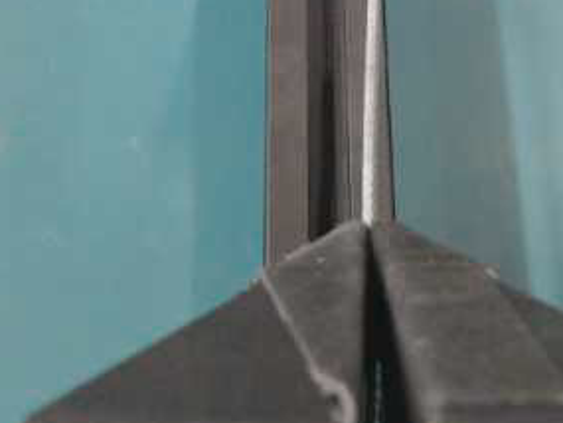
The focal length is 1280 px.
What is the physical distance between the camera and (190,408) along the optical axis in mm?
96

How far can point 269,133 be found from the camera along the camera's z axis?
0.201 metres

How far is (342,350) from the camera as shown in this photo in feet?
0.364

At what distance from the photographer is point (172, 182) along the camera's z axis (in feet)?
0.787

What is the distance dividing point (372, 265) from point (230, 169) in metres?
0.101

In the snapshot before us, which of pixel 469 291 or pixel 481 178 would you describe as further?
pixel 481 178

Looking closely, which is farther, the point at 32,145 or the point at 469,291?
the point at 32,145

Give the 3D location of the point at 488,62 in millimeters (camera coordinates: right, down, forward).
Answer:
(41, -30, 255)

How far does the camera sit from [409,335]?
11.6cm

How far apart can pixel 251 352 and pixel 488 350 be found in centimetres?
2.0

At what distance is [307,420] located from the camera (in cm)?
9.4

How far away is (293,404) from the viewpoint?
0.319ft

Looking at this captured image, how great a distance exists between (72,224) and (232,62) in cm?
4.7

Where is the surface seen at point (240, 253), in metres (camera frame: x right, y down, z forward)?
(-0.007, 0.008, 0.232)

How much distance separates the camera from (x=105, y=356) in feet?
0.726

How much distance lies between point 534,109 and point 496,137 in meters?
0.010

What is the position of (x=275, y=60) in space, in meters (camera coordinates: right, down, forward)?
(-0.001, -0.024, 0.208)

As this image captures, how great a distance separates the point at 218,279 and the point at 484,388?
133 mm

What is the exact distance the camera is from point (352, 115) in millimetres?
200

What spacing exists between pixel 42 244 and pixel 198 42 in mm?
53
